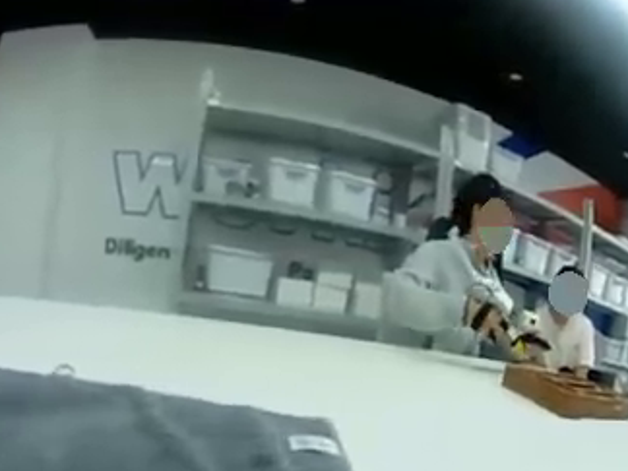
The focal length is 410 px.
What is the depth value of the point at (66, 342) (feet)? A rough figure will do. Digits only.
2
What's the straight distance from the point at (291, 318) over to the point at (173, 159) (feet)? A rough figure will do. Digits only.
5
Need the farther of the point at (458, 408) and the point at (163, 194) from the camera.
point at (163, 194)
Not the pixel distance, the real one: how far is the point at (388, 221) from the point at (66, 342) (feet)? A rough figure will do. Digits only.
9
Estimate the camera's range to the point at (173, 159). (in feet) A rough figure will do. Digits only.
9
